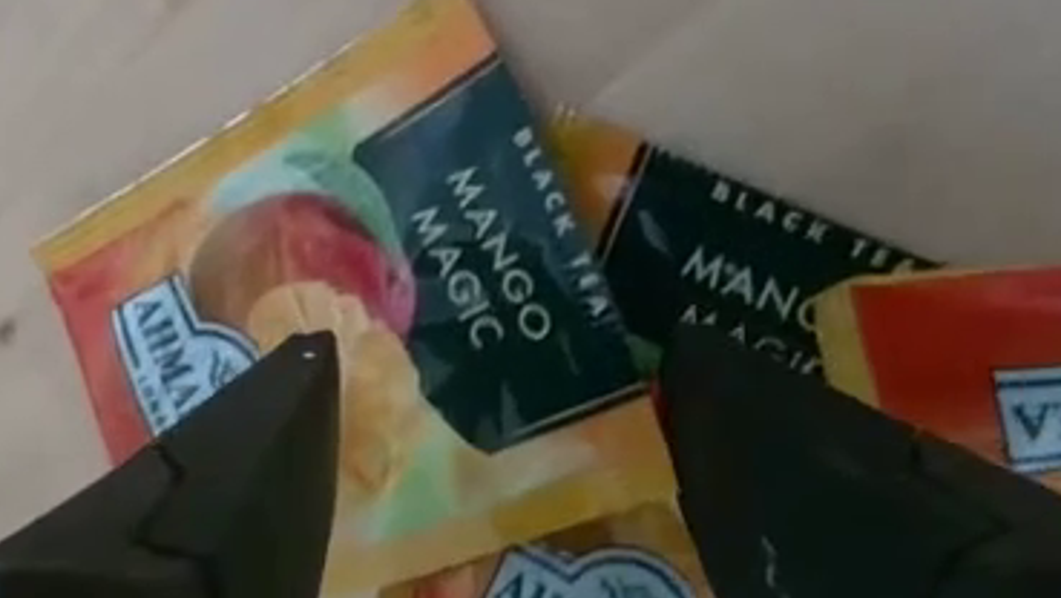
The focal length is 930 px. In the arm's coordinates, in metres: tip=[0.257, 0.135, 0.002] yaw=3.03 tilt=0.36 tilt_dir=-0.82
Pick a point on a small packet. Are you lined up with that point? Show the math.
Small packet: pixel (360, 219)
Where the gripper would land: (496, 342)
Offset right in the image ≈ -0.019 m
Offset up in the image ≈ 0.014 m
Image right, in the arm's axes = (cos(yaw), sin(yaw)) = (cos(3.03), sin(3.03)) = (-0.994, 0.111)
Image up, in the arm's axes = (-sin(yaw), cos(yaw)) = (-0.111, -0.994)
Move = offset right * image right + offset up * image up = -0.019 * (-0.994, 0.111) + 0.014 * (-0.111, -0.994) = (0.017, -0.016) m
Target = tip + move = (0.257, 0.135) + (0.017, -0.016) = (0.274, 0.119) m
Distance to move = sqrt(0.017^2 + (-0.016)^2) = 0.023 m
Lined up (within 0.02 m)? 0.023 >= 0.02, so no
